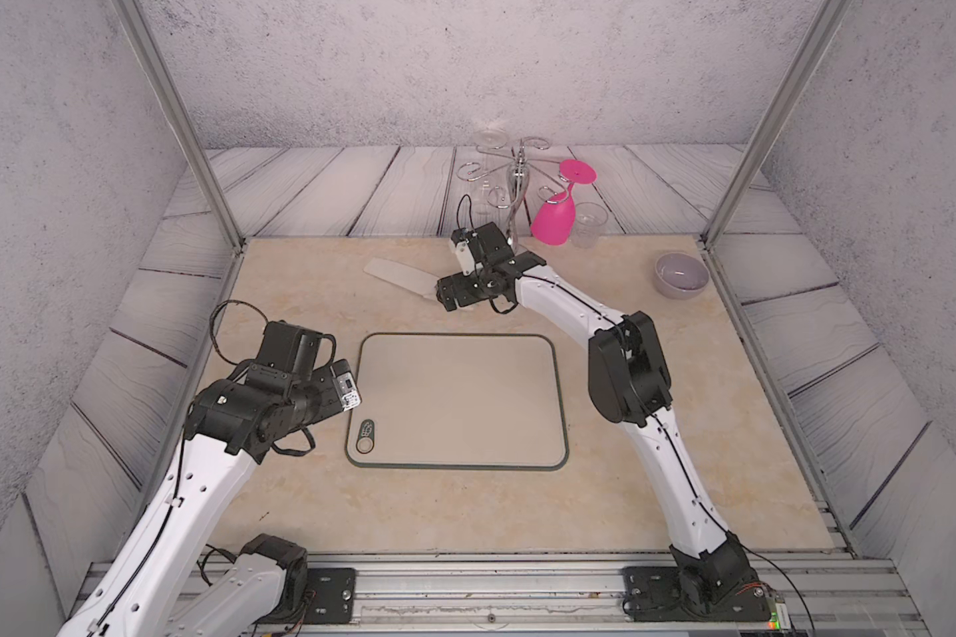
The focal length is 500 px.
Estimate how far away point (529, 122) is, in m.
1.038
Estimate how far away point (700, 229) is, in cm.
125.8
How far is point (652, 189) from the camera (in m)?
1.172
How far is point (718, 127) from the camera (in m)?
1.048
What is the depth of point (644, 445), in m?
0.651
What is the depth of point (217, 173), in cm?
113.1
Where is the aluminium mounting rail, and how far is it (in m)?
(547, 591), 0.756 m
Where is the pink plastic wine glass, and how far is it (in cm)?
(553, 223), 105.0 cm
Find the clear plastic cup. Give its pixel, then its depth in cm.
(590, 217), 122.1 cm
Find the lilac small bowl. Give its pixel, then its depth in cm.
(678, 275), 111.5 cm
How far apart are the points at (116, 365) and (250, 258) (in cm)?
44.2
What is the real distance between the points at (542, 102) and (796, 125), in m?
0.489
